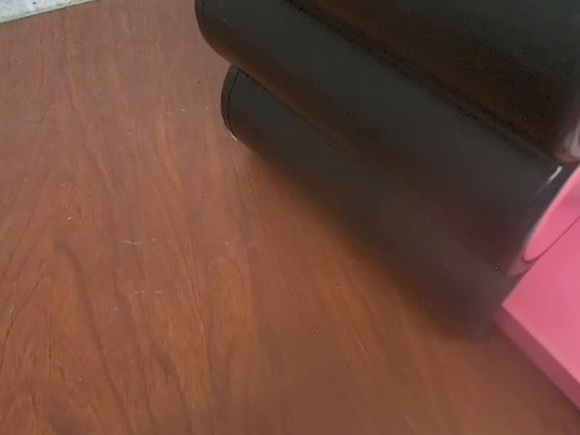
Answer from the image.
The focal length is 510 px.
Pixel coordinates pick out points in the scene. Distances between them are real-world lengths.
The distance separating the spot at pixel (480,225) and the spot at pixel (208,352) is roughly 15.5 cm.
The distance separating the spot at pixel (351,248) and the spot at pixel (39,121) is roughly 25.1 cm.
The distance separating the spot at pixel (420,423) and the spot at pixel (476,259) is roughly 8.3 cm.
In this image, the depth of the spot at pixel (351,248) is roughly 29.4 cm.
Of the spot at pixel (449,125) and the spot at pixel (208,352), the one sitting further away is the spot at pixel (208,352).
